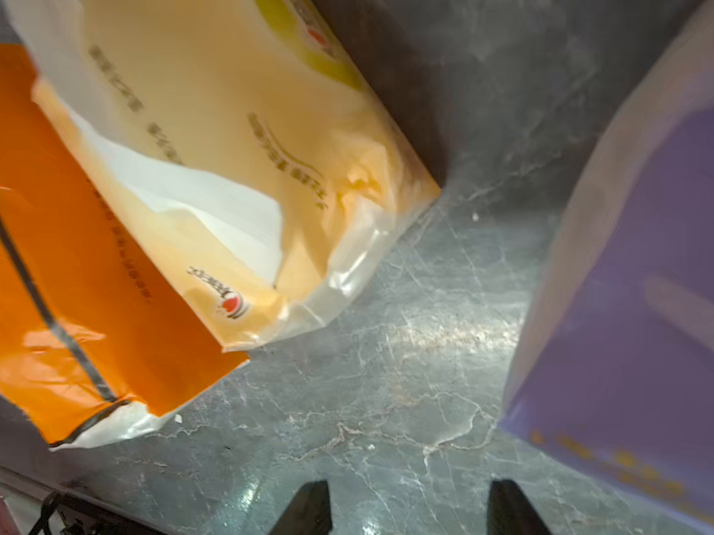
- With x increasing to the right across the image, is the x-coordinate of the orange pack at (70, 325) greater than that of the pale yellow-orange pack at (221, 120)?
A. yes B. no
- B.
- For someone facing the camera, would it be right to tell them the orange pack at (70, 325) is on their right compared to the pale yellow-orange pack at (221, 120)?
A. no B. yes
- B.
- To crop the pale yellow-orange pack at (221, 120) out of the photo while keeping the orange pack at (70, 325), which edge should you trim from: bottom or top?
A. top B. bottom
- A.
